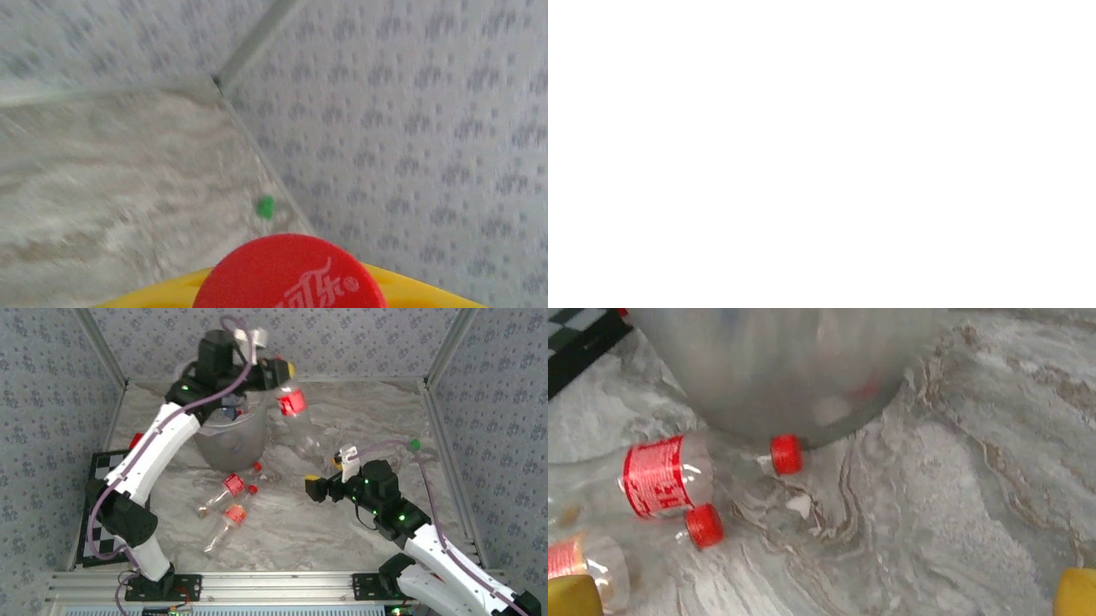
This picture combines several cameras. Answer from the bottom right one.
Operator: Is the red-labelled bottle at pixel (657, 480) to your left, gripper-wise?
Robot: Yes
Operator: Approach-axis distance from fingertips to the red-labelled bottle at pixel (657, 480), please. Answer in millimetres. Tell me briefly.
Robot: The red-labelled bottle at pixel (657, 480) is 215 mm ahead.
